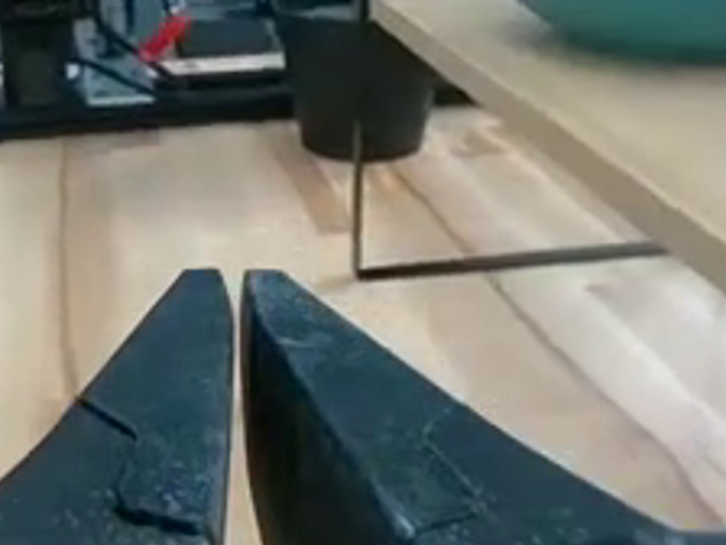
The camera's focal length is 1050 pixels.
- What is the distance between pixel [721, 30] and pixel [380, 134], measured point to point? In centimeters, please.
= 35.4
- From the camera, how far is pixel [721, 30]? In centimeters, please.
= 35.5
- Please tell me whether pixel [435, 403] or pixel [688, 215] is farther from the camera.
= pixel [688, 215]
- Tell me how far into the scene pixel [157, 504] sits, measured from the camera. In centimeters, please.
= 6.3
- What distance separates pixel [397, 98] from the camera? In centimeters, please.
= 68.2
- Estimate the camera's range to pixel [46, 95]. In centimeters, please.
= 73.5
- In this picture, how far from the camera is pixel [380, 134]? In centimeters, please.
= 69.3
